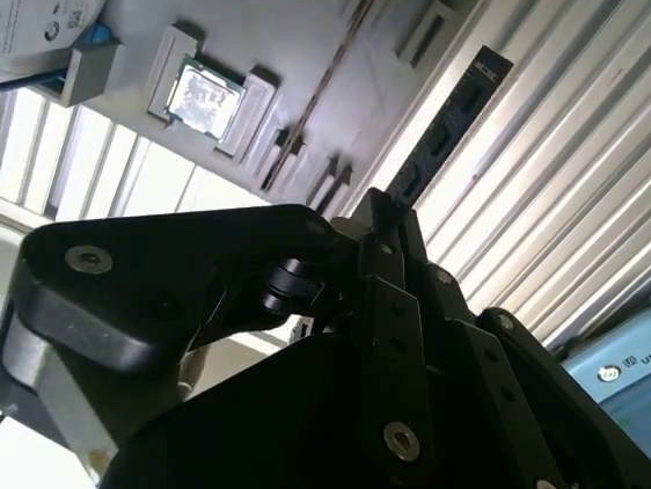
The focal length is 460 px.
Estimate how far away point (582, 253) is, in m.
0.33
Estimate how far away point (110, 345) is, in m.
0.07
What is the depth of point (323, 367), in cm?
7.9
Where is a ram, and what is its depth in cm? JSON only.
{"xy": [451, 125], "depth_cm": 13.5}
